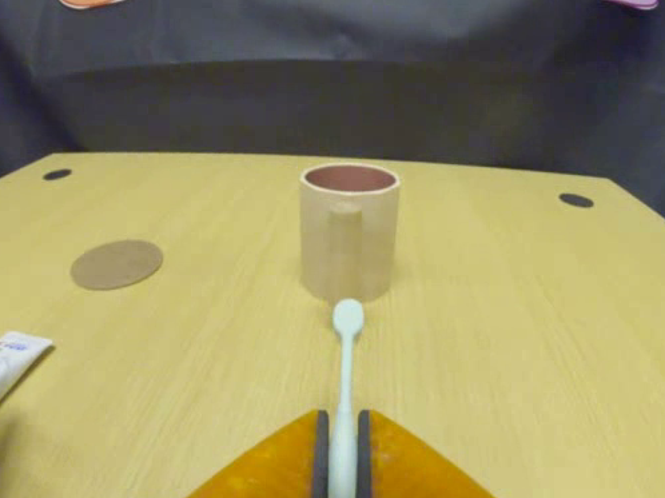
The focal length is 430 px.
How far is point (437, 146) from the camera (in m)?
0.680
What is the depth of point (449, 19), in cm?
57.1
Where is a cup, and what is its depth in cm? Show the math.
Position in the image: (331, 270)
Edge pixels: (301, 232), (394, 232)
Size in pixels = 394 − 301 = 93 px
Actual size ≈ 6.7 cm
Distance = focal length × actual size / size in pixels = 430 × 6.7 / 93 = 31.0 cm
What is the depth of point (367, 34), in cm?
60.0
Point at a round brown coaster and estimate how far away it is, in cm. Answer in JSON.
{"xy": [118, 263], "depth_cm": 36.1}
